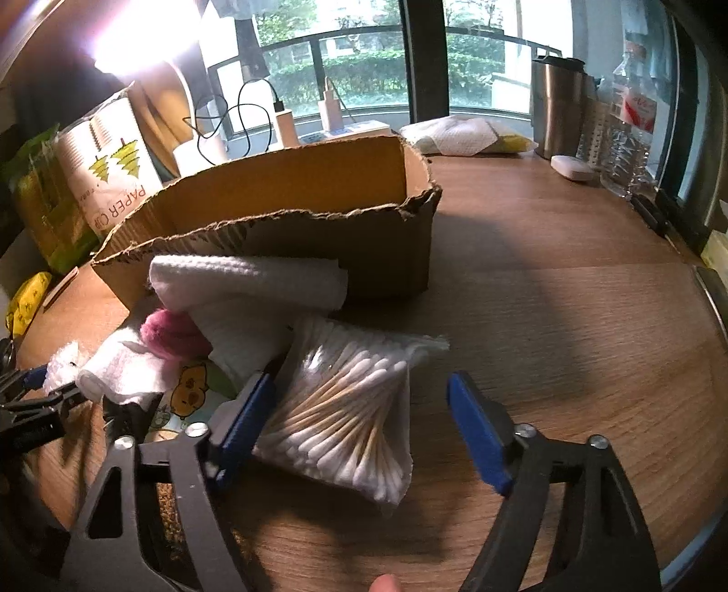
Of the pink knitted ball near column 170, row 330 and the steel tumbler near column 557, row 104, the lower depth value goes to the pink knitted ball.
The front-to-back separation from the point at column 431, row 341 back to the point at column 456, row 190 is 0.131 m.
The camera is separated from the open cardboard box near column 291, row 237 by 0.130 m.
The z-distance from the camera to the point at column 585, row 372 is 0.118 m.
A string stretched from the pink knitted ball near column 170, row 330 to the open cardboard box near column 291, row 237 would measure 0.076 m.
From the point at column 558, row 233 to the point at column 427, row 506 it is 0.232 m.
